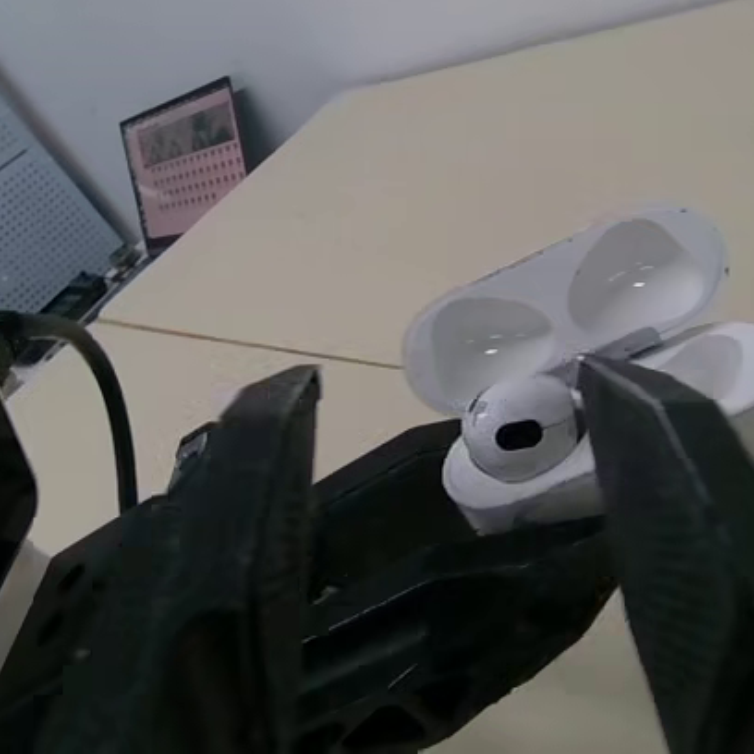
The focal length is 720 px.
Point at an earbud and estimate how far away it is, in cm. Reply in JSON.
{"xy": [522, 431], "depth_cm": 10.5}
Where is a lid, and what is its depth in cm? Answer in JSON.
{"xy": [649, 268], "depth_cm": 11.1}
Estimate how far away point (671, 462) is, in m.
0.072
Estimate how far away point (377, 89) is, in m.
0.815
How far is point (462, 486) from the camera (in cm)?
10.7
